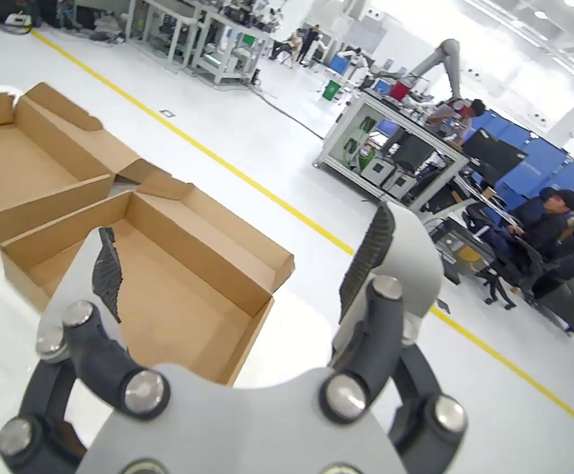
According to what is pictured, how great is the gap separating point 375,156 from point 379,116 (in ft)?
1.41

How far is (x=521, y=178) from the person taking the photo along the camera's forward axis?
3.59 meters

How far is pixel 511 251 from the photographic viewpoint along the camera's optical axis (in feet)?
9.80

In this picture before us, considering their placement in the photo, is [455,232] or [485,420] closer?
[485,420]

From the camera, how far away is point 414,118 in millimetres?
2964

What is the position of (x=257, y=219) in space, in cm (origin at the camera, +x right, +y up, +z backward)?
(-25.1, 12.7, -195.8)

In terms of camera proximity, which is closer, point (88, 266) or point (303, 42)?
point (88, 266)

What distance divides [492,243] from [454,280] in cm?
59.2

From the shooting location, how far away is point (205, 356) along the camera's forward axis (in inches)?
15.31

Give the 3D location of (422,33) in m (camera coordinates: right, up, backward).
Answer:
(2.692, 4.011, -5.157)

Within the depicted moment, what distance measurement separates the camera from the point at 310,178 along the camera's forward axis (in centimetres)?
288.1

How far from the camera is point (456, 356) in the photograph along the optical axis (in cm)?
211.2

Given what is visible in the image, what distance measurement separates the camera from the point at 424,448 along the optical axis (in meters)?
0.07

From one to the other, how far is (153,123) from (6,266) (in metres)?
2.27

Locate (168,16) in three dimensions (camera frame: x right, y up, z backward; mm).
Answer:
(-1758, 3281, -3412)

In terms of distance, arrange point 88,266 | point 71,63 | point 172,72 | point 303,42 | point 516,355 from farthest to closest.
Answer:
point 303,42, point 172,72, point 516,355, point 71,63, point 88,266

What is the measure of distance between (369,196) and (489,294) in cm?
163.8

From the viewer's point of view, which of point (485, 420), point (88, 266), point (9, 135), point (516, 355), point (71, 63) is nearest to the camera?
point (88, 266)

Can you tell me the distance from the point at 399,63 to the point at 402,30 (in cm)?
60.8

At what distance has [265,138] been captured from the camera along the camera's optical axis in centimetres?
303.6

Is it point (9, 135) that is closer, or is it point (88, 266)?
point (88, 266)

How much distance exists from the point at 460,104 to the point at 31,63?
413.2cm

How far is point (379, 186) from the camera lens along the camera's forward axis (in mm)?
3197
